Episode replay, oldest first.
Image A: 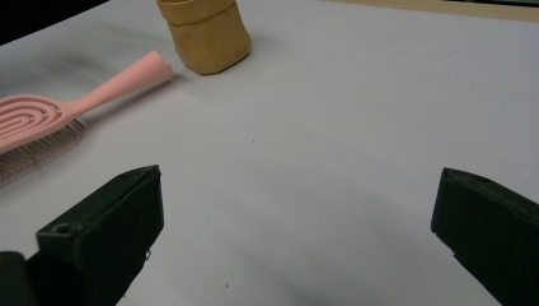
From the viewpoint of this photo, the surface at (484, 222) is 69 mm away.
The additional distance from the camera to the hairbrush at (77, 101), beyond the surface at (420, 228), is 109 mm.
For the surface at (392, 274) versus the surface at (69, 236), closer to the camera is the surface at (69, 236).
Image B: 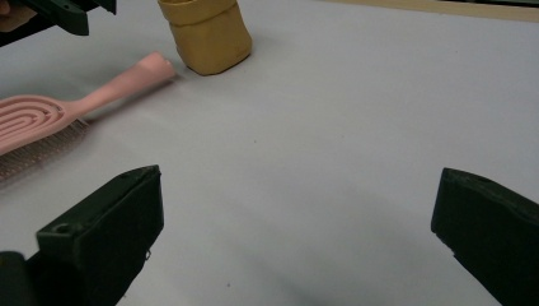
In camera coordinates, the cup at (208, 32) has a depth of 274 mm.
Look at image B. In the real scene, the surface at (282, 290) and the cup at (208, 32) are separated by 241 mm, point to point.
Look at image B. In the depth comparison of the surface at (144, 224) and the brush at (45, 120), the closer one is the surface at (144, 224).
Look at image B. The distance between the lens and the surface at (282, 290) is 146 mm.
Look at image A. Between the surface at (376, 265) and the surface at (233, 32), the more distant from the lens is the surface at (233, 32).
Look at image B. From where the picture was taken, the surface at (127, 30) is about 450 mm away.
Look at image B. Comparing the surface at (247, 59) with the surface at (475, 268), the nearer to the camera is the surface at (475, 268).
